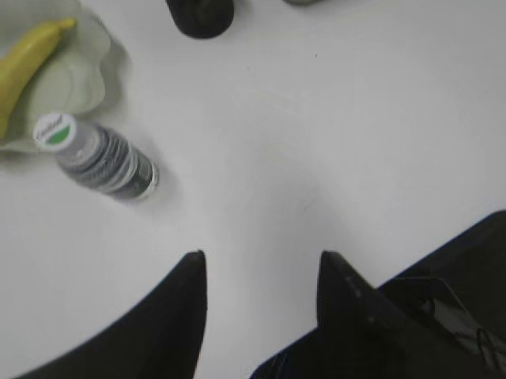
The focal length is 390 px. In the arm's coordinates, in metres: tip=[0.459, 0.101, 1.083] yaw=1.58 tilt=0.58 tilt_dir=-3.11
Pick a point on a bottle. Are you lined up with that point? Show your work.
Bottle: pixel (103, 162)
Going straight down, the gripper lands at: (260, 268)
Error right in the image ≈ -0.124 m
Error up in the image ≈ 0.083 m
Image right, in the arm's axes = (cos(yaw), sin(yaw)) = (cos(1.58), sin(1.58)) = (-0.009, 1.000)
Image up, in the arm's axes = (-sin(yaw), cos(yaw)) = (-1.000, -0.009)
Move = error right × image right + error up × image up = -0.124 × (-0.009, 1.000) + 0.083 × (-1.000, -0.009) = (-0.082, -0.125) m
New position = tip + move = (0.459, 0.101) + (-0.082, -0.125) = (0.377, -0.024) m
Length of the move = √((-0.082)² + (-0.125)²) = 0.149 m
Lined up (within 0.02 m)? 0.149 ≥ 0.02, so no
